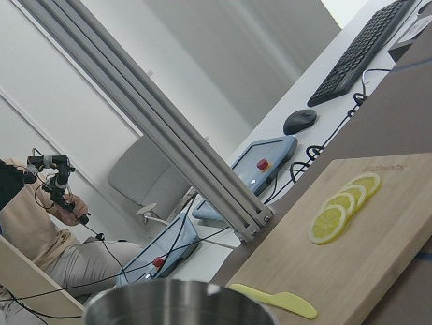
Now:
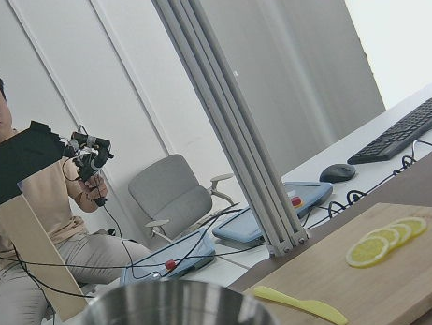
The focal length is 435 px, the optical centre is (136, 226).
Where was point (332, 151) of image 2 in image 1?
[291, 94]
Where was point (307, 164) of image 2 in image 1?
[270, 115]
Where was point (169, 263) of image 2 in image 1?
[157, 261]
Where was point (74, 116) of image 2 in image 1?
[35, 128]
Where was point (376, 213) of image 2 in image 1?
[332, 173]
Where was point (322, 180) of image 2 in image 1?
[285, 132]
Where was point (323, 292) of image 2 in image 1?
[292, 280]
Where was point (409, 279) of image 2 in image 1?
[370, 250]
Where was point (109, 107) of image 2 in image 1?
[67, 107]
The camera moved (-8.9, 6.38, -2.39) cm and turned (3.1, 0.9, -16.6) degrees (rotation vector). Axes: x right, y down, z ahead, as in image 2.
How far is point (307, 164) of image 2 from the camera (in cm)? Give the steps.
Same point in image 1: (270, 115)
Lens distortion: small
With the camera's turn undone = (270, 115) rotated by (-3.1, -0.9, 16.6) degrees = (284, 181)
Parallax in x = 284 - 307 = -23 px
Pixels from centre = 284 - 136 = 148 px
Depth = (focal length * move right - pixels from centre * move ahead) / parallax = (435 * (-8.9) - 148 * (-2.39)) / (-23) = (-3871.5 - (-353.72)) / (-23) = -3517.78 / (-23) = 152.9 cm
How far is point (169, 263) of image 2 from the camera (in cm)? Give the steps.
Same point in image 1: (157, 261)
Lens distortion: small
With the camera's turn undone = (157, 261) rotated by (-3.1, -0.9, 16.6) degrees = (136, 288)
Parallax in x = 136 - 169 = -33 px
Pixels from centre = 136 - 136 = 0 px
Depth = (focal length * move right - pixels from centre * move ahead) / parallax = (435 * (-8.9) - 0 * (-2.39)) / (-33) = (-3871.5 - 0) / (-33) = -3871.5 / (-33) = 117.3 cm
